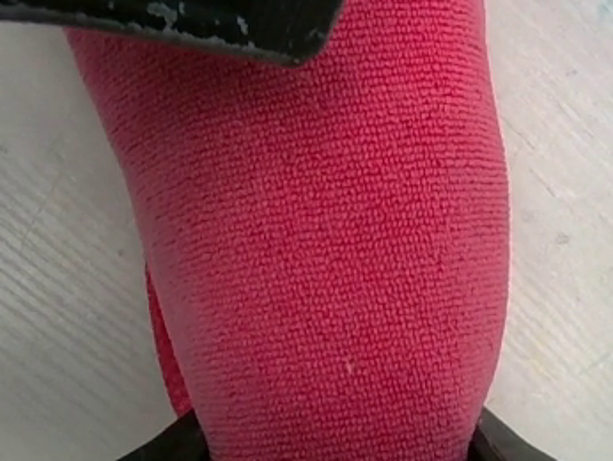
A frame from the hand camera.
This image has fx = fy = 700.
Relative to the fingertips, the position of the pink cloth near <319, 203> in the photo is higher.
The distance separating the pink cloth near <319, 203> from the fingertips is 60 millimetres.
